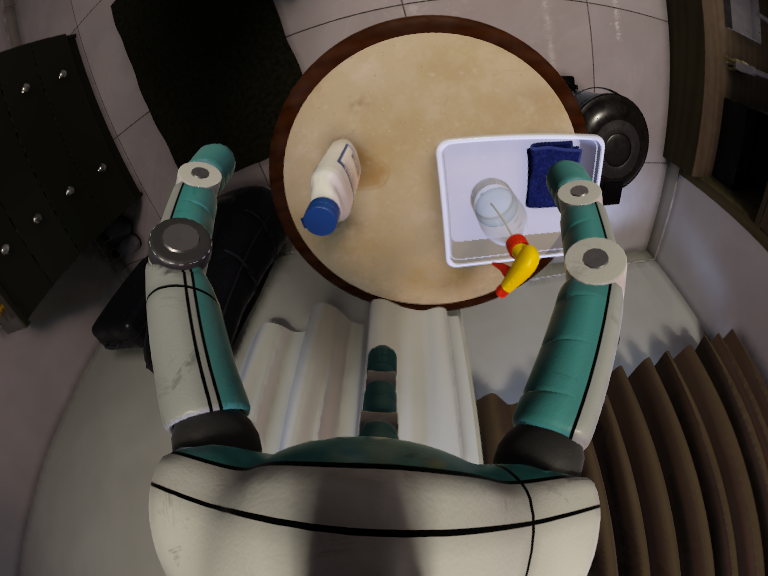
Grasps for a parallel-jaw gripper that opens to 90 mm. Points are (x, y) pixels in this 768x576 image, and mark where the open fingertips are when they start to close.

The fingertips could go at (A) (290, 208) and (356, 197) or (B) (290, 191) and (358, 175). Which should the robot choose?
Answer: A

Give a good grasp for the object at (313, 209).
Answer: [[290, 208], [357, 203]]

